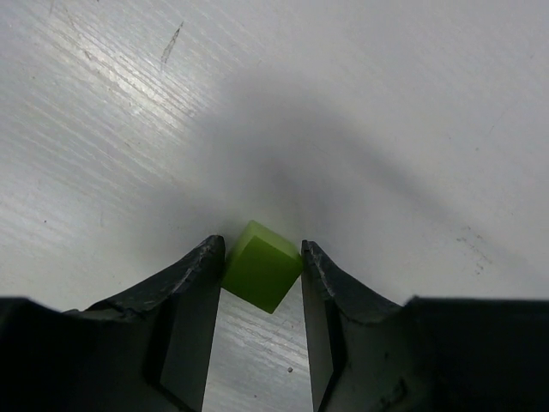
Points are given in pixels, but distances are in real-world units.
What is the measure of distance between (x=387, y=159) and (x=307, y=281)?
73mm

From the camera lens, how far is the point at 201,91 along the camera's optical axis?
138 millimetres

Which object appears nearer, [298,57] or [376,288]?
[298,57]

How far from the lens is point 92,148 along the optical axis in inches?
5.36

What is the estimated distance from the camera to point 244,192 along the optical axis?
149 mm

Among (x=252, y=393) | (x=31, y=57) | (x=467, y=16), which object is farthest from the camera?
(x=252, y=393)

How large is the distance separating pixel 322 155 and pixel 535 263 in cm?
13.5

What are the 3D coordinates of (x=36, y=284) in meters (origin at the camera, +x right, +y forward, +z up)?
(-0.103, 0.145, -0.033)

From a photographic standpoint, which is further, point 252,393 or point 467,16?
point 252,393

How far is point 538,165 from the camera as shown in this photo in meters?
0.168

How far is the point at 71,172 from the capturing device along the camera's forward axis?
0.450 ft

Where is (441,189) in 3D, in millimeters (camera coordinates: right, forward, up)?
(81, 163, 10)

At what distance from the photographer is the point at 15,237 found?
0.456 ft

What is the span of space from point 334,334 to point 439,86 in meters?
0.132

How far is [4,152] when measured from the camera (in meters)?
0.132

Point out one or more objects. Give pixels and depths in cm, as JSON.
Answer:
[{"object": "held green cube", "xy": [261, 266], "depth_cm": 13.2}]

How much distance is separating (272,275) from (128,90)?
94 mm

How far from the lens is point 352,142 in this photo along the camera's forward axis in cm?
15.2
